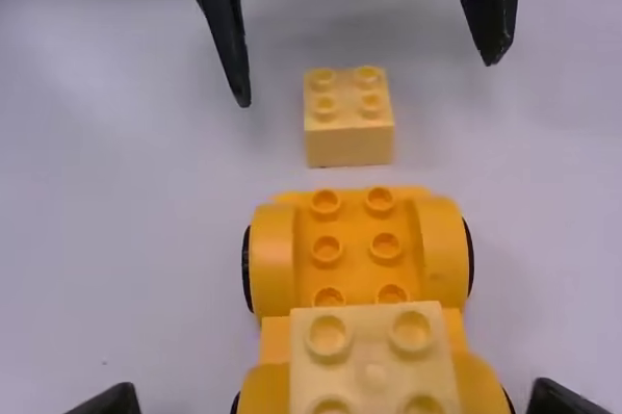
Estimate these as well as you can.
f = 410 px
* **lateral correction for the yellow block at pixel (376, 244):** Right.
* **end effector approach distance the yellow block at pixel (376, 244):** 3 centimeters.
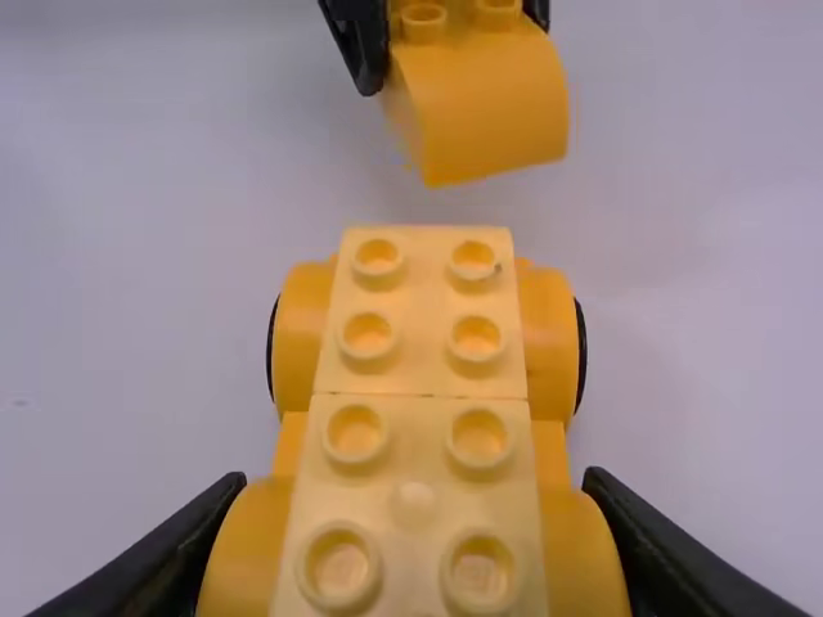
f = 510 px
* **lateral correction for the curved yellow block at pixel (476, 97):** Right.
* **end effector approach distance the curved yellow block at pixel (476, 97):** 4 centimeters.
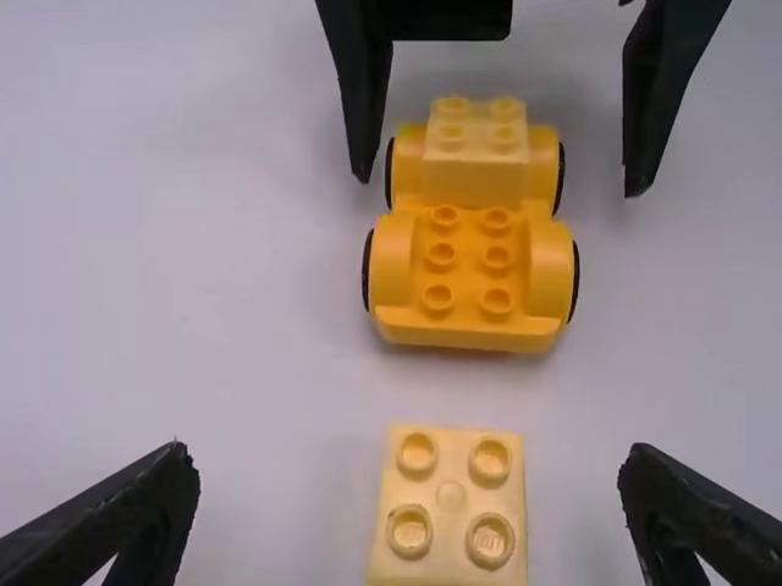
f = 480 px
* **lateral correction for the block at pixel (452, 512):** Right.
